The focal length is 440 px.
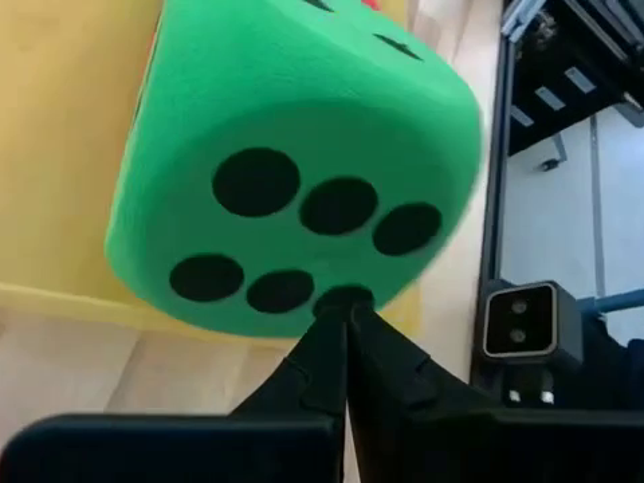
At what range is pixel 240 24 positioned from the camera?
7.9 centimetres

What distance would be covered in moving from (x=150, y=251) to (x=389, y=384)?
2.34 inches

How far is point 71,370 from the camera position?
0.514 ft

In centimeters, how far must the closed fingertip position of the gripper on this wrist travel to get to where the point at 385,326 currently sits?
2.0

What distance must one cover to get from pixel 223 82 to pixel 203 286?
1.97 inches

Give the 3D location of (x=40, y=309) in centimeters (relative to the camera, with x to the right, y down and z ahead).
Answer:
(-10.6, 2.5, 15.7)

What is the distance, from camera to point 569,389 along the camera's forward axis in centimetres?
24.4

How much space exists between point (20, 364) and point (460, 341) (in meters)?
0.231

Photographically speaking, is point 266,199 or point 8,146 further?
point 8,146

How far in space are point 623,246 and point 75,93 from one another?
2.812 meters

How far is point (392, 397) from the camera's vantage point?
0.063m

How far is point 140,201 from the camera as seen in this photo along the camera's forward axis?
87 millimetres

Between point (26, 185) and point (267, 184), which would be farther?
point (26, 185)

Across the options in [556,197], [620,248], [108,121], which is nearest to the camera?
[108,121]

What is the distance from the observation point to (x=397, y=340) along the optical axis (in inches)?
3.30

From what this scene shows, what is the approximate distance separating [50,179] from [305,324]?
12.7cm

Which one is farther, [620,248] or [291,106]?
[620,248]

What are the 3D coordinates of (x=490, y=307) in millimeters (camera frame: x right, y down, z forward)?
(105, 42, 276)

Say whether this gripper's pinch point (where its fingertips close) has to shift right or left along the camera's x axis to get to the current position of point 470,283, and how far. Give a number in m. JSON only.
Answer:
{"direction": "right", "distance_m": 0.094}

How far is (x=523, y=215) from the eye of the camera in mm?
1988

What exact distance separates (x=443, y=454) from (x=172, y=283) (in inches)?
2.97

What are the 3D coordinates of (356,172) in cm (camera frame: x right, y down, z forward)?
(0.7, -1.5, 9.3)

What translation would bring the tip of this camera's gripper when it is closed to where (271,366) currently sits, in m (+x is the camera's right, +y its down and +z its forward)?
(-0.028, 0.038, 0.091)

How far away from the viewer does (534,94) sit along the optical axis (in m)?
0.597

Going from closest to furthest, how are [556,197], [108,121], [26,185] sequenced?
[26,185] → [108,121] → [556,197]

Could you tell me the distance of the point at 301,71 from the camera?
7.9 cm

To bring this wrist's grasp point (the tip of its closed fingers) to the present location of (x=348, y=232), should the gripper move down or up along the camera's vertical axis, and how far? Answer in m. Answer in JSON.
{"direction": "up", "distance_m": 0.022}
